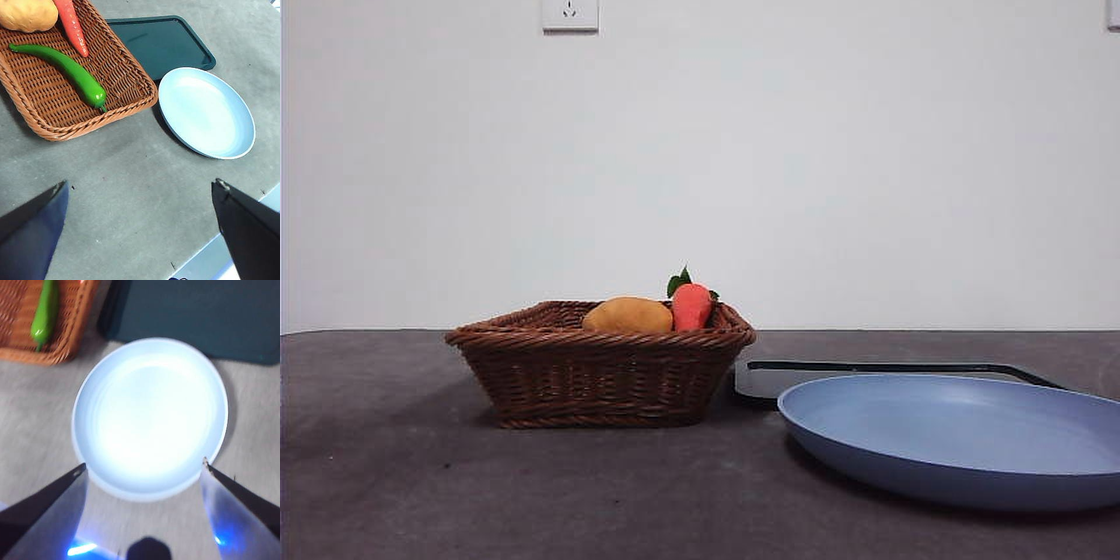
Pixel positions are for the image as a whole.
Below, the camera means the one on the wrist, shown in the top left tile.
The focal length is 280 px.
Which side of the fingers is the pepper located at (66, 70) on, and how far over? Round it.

left by 11 cm

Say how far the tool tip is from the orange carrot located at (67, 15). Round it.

40 cm

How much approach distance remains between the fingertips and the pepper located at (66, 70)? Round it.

30 cm

